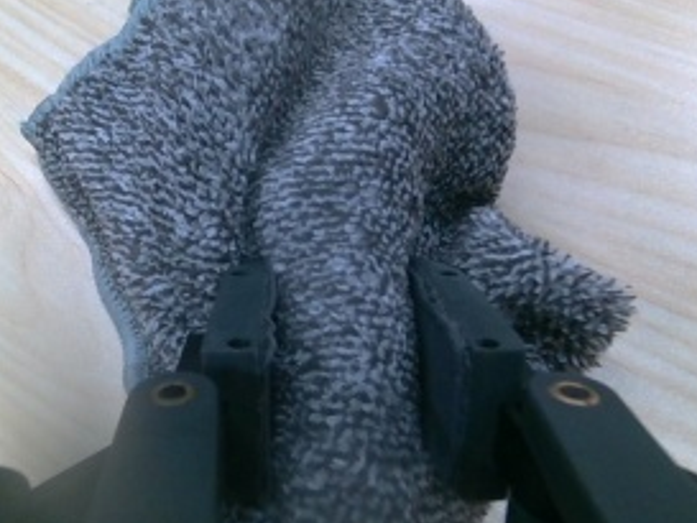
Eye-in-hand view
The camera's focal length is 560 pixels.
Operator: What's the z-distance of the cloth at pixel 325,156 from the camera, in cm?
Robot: 10 centimeters
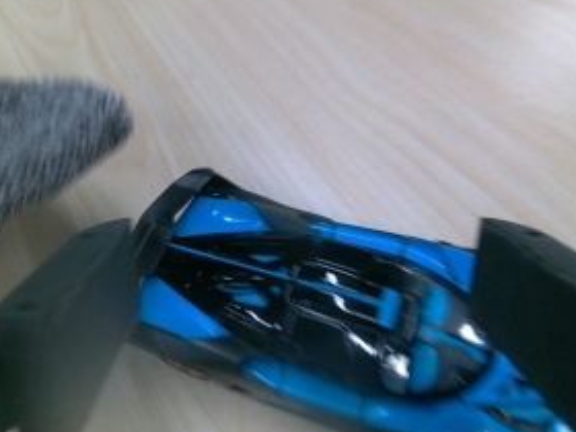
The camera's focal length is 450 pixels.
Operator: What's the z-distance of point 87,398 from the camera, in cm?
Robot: 7 centimeters
